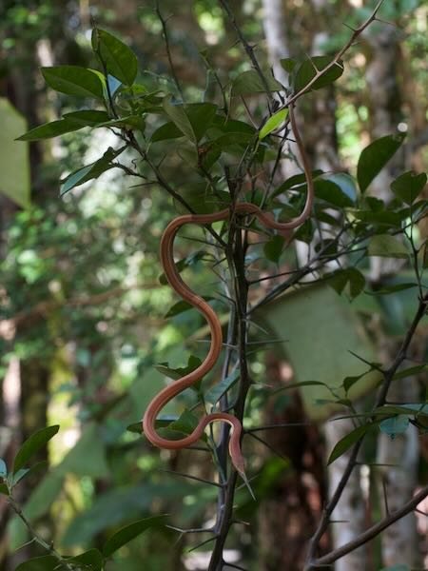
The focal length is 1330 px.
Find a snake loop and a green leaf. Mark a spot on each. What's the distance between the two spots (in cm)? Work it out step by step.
Snake loop: pixel (211, 318), depth ≈ 156.1 cm
Green leaf: pixel (50, 129), depth ≈ 153.4 cm
Difference in the image plane ≈ 28.5 cm
Depth difference = 156.1 - 153.4 = 2.7 cm
Total distance = √(difference in the image plane² + depth difference²) = √(28.5² + 2.7²) = 28.6 cm
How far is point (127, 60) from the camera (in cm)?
152.8
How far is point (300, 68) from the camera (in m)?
1.57
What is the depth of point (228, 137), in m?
1.54
